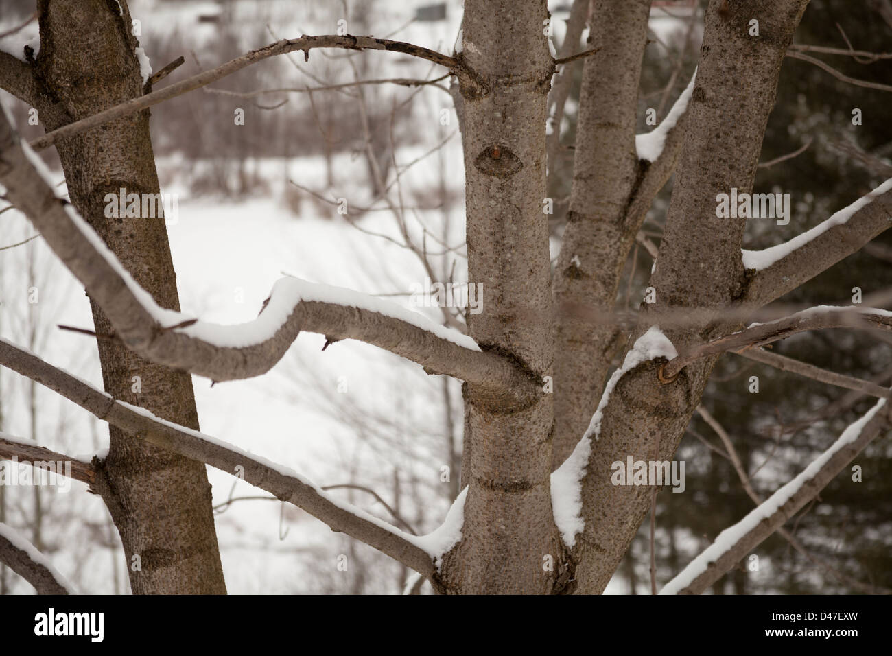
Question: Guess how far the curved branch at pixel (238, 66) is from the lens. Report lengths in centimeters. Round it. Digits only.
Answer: 119

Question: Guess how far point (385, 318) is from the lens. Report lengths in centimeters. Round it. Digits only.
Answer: 124

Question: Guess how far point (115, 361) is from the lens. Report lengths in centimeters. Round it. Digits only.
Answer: 149

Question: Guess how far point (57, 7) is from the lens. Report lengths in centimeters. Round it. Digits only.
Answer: 140

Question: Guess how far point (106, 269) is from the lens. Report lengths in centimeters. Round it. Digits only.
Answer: 94

